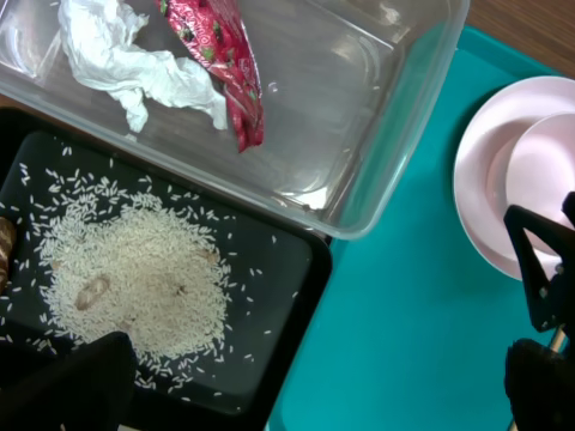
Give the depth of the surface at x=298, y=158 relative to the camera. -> 335 millimetres
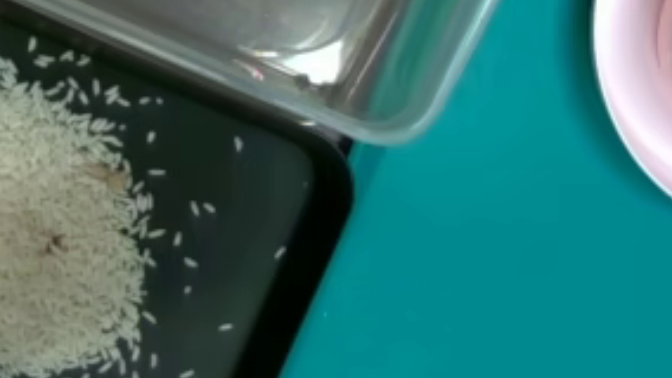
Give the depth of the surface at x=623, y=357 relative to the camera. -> 379 millimetres
